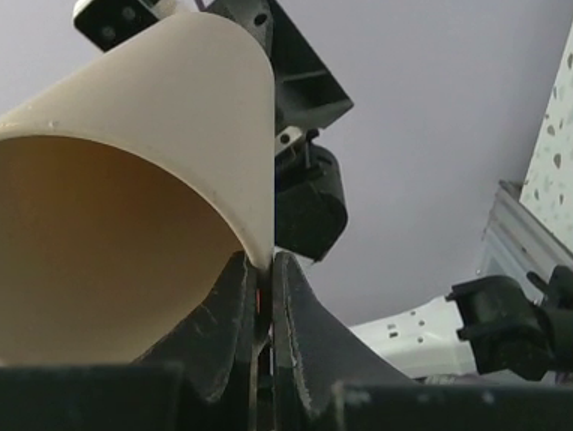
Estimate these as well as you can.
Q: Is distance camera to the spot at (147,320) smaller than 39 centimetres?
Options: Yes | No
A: Yes
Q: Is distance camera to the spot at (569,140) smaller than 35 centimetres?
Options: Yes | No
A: No
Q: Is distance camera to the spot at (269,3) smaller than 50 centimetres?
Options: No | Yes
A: Yes
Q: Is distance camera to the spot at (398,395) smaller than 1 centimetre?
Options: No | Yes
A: No
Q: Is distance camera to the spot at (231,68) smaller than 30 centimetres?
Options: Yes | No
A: Yes
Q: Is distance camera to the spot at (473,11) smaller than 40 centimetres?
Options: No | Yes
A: No
